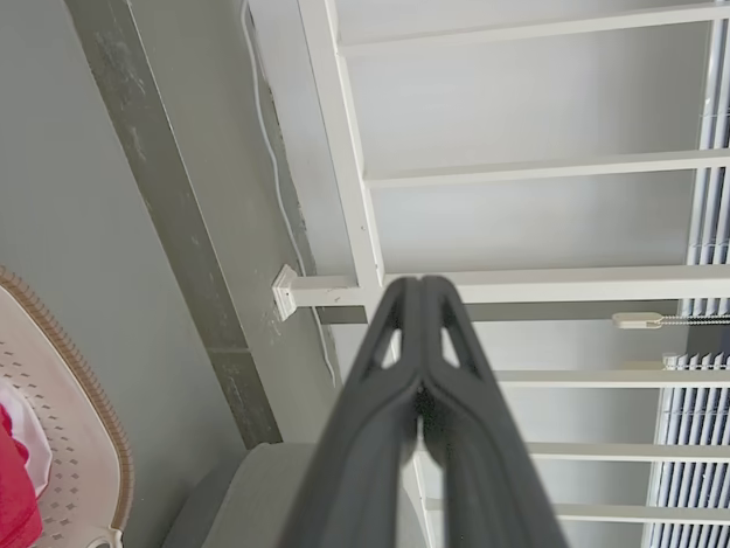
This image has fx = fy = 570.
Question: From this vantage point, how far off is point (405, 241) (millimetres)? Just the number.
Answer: 1149

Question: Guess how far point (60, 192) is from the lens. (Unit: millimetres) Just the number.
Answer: 637

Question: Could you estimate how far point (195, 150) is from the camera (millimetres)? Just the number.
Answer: 761

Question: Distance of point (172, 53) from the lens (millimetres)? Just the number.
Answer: 718

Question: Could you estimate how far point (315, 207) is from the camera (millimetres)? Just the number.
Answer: 1144

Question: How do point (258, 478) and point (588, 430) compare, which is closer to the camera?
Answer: point (258, 478)

